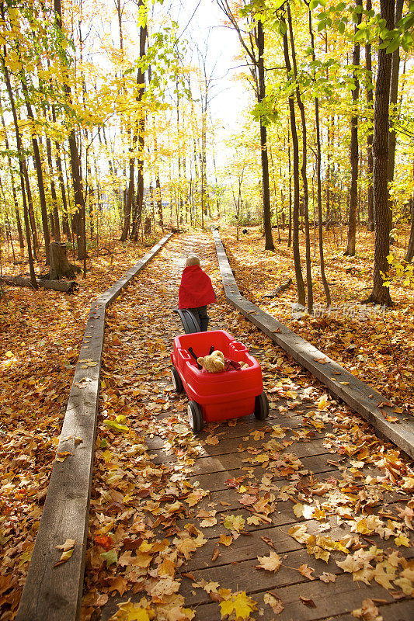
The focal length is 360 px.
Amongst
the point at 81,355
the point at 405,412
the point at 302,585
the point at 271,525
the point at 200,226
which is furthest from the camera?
the point at 200,226

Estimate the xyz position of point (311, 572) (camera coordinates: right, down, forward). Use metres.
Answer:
(0.62, 1.56, 2.13)

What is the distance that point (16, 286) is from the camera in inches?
412

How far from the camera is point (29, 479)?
10.2 ft

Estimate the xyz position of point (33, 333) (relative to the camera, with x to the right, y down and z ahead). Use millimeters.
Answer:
(-3355, 442, 6914)

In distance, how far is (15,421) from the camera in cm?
408

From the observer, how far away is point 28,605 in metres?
1.80

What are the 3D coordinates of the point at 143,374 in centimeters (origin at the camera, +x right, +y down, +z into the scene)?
(-89, 89, 499)

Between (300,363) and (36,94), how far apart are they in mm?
6848

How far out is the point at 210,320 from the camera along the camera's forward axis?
7.00 meters

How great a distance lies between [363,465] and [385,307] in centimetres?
404

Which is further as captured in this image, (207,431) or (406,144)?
(406,144)

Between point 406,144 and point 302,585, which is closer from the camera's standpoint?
point 302,585

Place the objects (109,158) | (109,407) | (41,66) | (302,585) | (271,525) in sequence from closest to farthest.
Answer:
(302,585), (271,525), (109,407), (41,66), (109,158)

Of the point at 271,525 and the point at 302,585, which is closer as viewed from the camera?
the point at 302,585

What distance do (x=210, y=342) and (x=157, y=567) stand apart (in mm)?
2509

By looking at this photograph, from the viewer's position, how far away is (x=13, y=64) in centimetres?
481

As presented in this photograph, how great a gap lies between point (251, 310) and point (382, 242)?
2.46 meters

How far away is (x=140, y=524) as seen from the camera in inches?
101

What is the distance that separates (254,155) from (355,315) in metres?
15.3

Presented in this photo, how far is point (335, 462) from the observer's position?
304 cm

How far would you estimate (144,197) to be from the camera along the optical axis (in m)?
20.7

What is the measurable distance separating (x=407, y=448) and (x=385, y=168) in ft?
15.2
